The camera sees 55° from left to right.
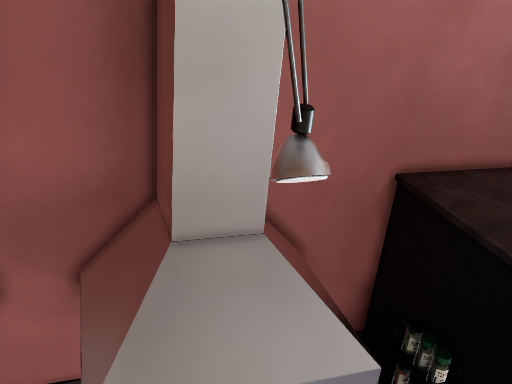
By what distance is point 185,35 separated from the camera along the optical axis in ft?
2.848

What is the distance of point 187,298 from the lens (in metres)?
0.997

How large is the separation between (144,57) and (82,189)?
345 mm

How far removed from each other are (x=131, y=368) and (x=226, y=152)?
0.451 metres

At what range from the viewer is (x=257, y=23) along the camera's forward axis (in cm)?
89.9

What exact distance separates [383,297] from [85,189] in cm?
96.5

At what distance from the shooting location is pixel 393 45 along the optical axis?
1252 mm

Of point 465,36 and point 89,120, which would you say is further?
point 465,36

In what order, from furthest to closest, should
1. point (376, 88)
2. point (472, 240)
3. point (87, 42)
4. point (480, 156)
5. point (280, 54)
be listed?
point (480, 156)
point (376, 88)
point (472, 240)
point (87, 42)
point (280, 54)

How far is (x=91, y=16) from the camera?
1007mm

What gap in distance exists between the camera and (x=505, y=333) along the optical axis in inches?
43.13

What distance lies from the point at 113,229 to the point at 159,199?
15.4 cm

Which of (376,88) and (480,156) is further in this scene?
(480,156)

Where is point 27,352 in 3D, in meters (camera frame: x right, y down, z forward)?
(-0.613, 0.430, 1.311)

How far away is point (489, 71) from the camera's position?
4.534ft

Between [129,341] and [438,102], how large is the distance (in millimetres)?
1025

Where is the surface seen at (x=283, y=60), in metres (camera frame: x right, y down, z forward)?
(0.066, -0.317, 1.178)

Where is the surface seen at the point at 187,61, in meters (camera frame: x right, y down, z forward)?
(-0.125, -0.237, 0.889)

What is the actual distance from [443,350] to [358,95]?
69.3 cm

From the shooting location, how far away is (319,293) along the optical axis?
112.0 centimetres

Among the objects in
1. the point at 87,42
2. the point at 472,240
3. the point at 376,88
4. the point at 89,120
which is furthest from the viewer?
the point at 376,88

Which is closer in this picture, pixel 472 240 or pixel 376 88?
pixel 472 240

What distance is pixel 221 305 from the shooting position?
1008mm
